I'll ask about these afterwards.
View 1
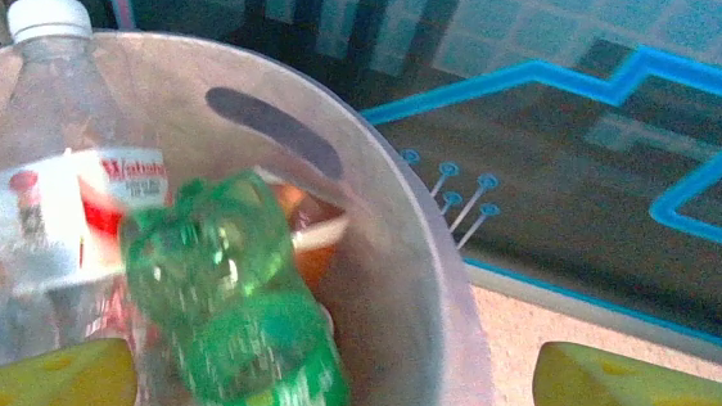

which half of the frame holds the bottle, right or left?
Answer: left
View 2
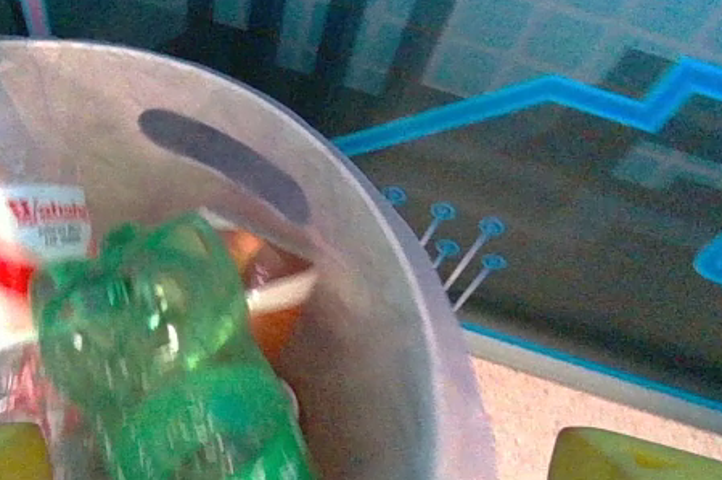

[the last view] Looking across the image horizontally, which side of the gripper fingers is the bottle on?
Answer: left
